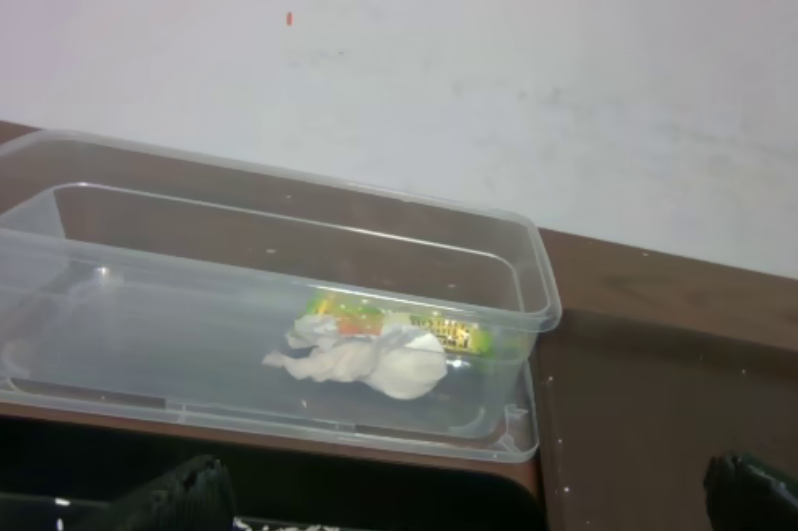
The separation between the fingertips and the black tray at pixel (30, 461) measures 24.2 cm.
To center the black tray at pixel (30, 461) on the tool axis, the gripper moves 19.4 cm to the left and 9.8 cm down.
